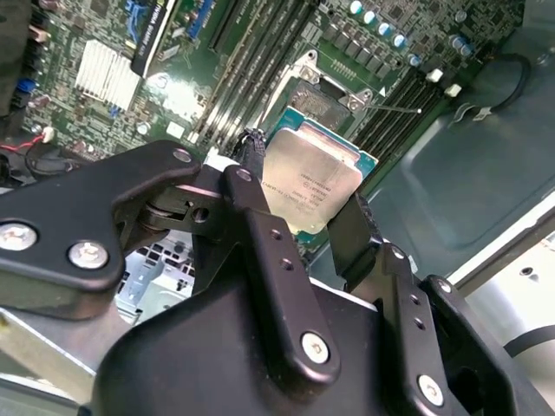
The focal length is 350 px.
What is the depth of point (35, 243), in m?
0.060
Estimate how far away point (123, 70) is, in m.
0.272
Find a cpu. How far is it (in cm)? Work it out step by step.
Pixel: (315, 178)
Edge pixels: (266, 151), (345, 202)
Size in pixels = √((345 − 266)² + (202 − 151)²) = 94 px
Actual size ≈ 4.2 cm
Distance from the camera = focal length × actual size ÷ size in pixels = 350 × 4.2 ÷ 94 = 15.6 cm
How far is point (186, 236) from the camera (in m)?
0.388
